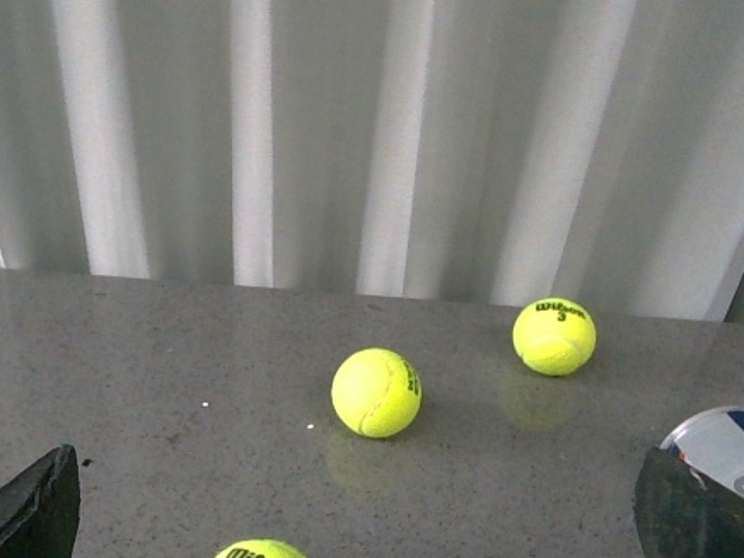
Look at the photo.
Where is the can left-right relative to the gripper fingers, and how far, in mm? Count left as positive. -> -218
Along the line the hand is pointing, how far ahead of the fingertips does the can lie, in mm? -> 196
